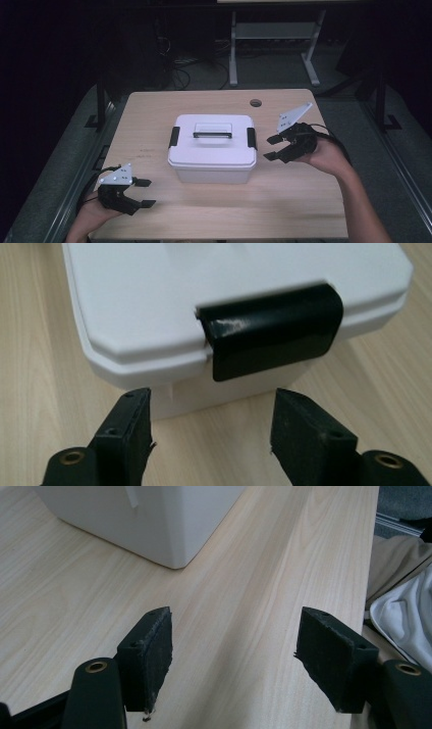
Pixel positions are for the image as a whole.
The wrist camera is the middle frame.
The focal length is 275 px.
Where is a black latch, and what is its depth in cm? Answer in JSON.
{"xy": [271, 332], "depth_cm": 12.8}
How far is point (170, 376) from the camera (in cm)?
13.4
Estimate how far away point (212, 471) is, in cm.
24.1
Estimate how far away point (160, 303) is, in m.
0.128
